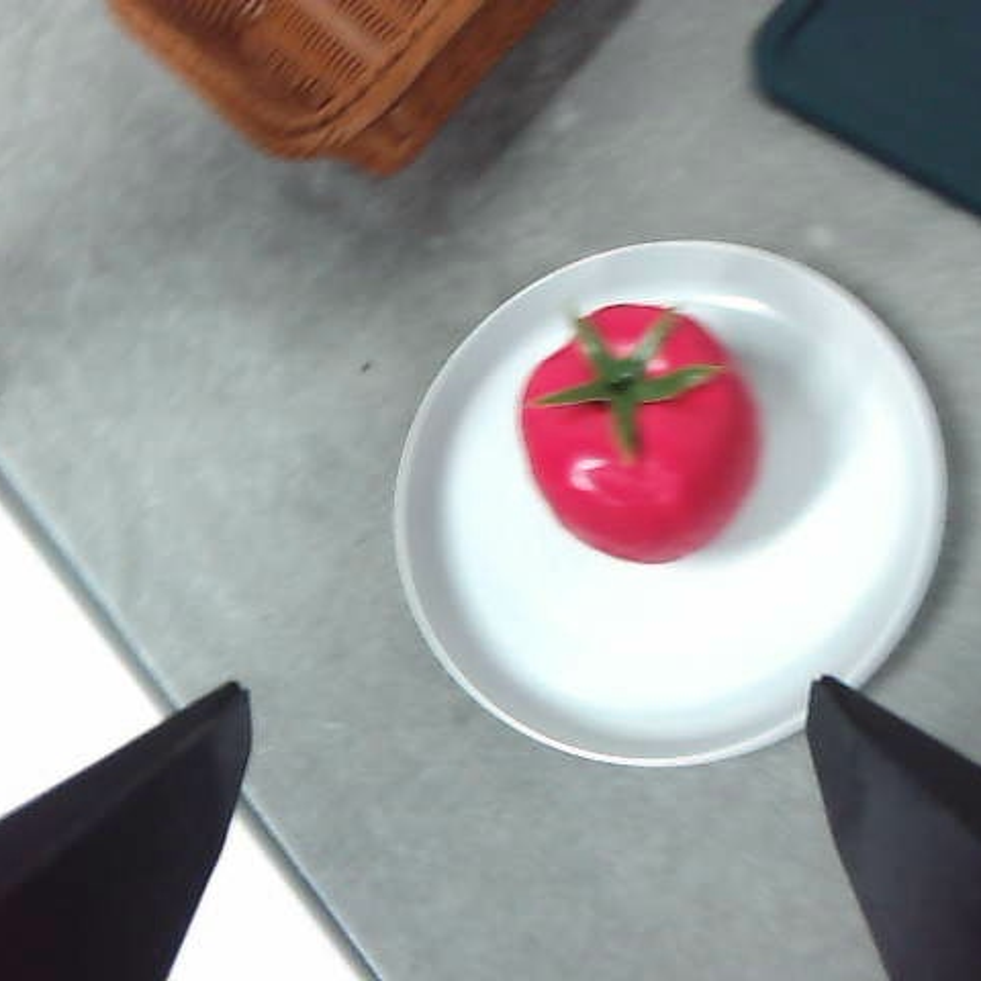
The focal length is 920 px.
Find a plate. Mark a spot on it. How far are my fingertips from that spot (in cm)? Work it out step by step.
Where the fingertips would meet: at (536, 708), depth ≈ 12.3 cm
Plate: at (820, 614), depth ≈ 29.7 cm
Forward = object depth - fingertip depth = 29.7 - 12.3 = 17.4 cm
Right of the fingertips ≈ 9.3 cm
Down from the fingertips ≈ 1.1 cm
Straight-line distance = √(forward² + right² + down²) = √(17.4² + 9.3² + 1.1²) = 19.8 cm
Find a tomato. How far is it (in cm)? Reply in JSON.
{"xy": [640, 432], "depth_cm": 27.7}
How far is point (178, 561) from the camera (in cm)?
39.4
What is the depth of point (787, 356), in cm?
32.6
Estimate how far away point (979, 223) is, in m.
0.321
